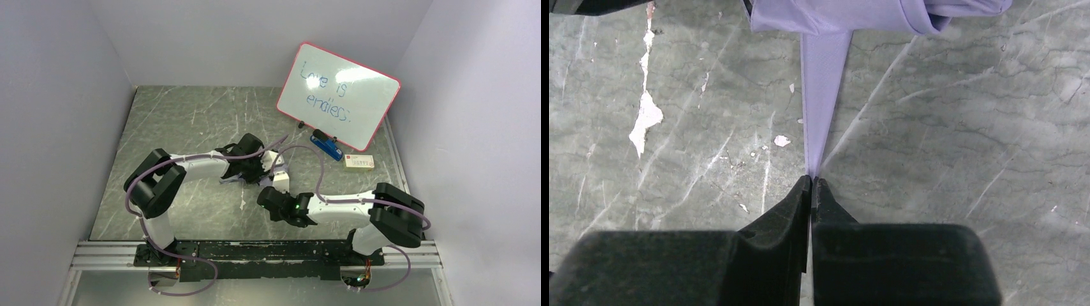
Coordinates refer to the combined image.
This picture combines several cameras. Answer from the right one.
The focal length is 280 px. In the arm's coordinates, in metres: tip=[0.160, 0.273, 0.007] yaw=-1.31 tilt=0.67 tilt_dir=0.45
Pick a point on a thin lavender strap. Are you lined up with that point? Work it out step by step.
Thin lavender strap: at (823, 96)
Spot straight below the gripper: (815, 183)
Gap right in the picture ~ 0.005 m
Gap up in the picture ~ 0.047 m
Picture right, in the arm's axes = (cos(yaw), sin(yaw)) = (cos(-1.31), sin(-1.31)) = (0.258, -0.966)
Picture up, in the arm's axes = (-sin(yaw), cos(yaw)) = (0.966, 0.258)
Move = gap right * picture right + gap up * picture up = 0.005 * (0.258, -0.966) + 0.047 * (0.966, 0.258) = (0.047, 0.007) m
New position = tip + move = (0.160, 0.273) + (0.047, 0.007) = (0.207, 0.280) m
Distance to move = sqrt(0.047**2 + 0.007**2) = 0.048 m
Lined up (within 0.02 m)? 0.048 >= 0.02, so no
